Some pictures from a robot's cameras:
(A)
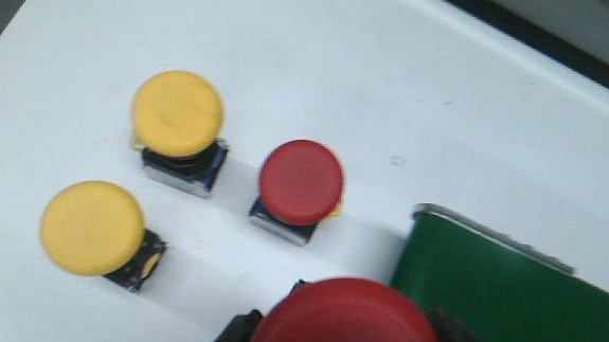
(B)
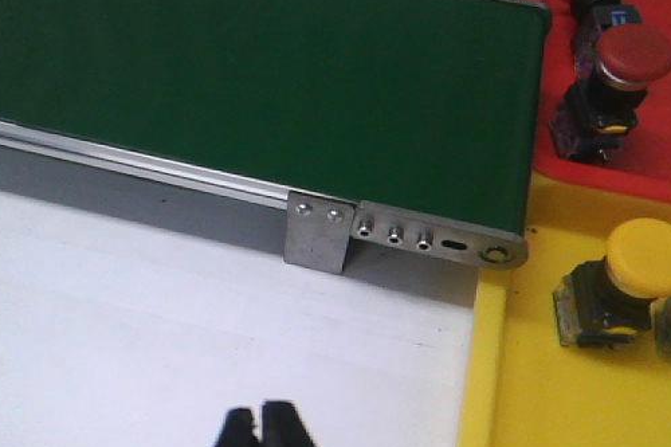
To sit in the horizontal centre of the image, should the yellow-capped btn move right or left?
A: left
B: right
A: left
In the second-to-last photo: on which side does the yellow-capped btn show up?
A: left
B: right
A: left
